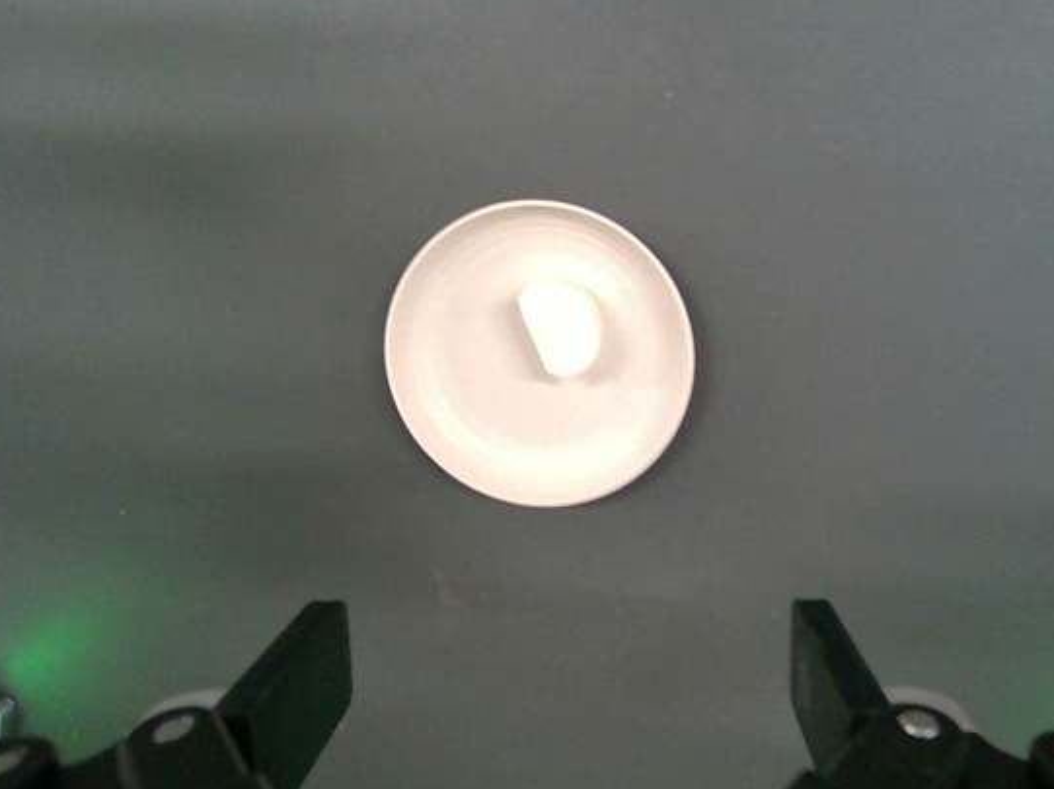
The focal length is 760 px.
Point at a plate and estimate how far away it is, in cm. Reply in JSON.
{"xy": [542, 437], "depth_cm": 50.6}
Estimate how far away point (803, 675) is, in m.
0.137
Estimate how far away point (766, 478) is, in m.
0.510
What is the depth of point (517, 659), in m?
0.551
